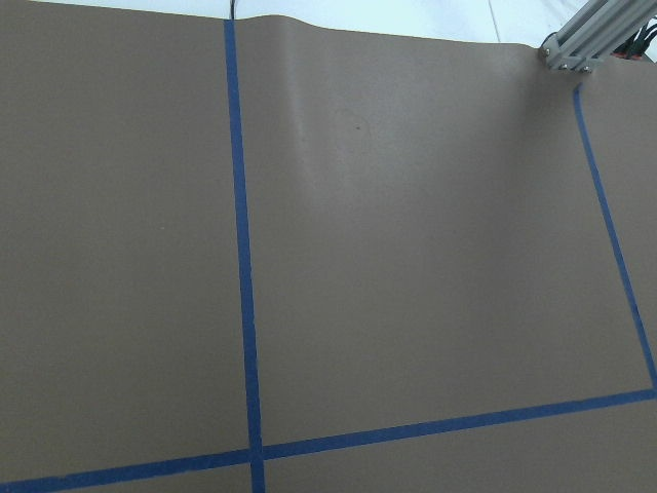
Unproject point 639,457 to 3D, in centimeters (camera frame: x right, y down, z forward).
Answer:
(29.1, 19.6, 44.5)

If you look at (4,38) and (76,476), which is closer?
(76,476)

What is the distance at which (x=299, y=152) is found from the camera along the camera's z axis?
1.462ft

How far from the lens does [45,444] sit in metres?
0.329

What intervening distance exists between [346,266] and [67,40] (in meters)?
0.317

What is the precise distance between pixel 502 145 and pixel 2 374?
494mm

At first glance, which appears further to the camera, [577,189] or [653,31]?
[653,31]

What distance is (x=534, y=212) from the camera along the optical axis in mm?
497

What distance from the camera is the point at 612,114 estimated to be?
1.867 feet

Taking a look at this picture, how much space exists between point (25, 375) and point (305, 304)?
211 mm

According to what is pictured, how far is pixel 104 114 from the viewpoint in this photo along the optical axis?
0.408m

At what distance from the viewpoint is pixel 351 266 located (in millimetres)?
427

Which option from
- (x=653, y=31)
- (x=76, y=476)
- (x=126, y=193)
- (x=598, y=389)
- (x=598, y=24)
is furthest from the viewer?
(x=653, y=31)

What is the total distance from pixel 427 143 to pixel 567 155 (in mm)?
171

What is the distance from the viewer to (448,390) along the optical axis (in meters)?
0.416

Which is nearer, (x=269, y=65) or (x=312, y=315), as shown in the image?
(x=312, y=315)

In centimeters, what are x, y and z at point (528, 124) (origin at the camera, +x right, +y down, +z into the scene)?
(22.1, -13.8, 52.9)

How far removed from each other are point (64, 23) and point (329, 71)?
9.58 inches

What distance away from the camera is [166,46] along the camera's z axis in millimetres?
442

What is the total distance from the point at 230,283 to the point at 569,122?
425 millimetres

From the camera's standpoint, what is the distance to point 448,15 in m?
0.687

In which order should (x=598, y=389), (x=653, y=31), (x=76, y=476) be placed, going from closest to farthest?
1. (x=76, y=476)
2. (x=598, y=389)
3. (x=653, y=31)

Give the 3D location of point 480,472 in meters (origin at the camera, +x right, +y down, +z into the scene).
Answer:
(0.128, 0.189, 0.402)
